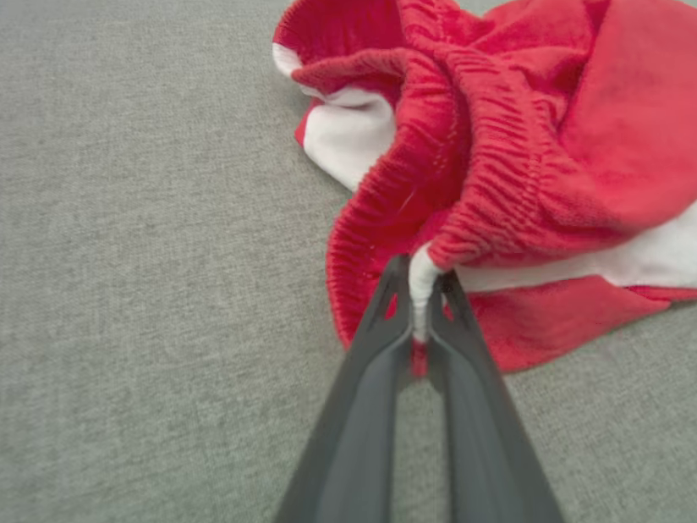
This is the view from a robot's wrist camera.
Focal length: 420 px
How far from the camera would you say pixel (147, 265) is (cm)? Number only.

13.5

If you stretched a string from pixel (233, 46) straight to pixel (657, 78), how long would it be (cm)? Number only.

18.9

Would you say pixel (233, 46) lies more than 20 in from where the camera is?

Nope

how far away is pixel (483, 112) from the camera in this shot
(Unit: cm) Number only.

9.3

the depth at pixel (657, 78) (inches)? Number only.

4.8

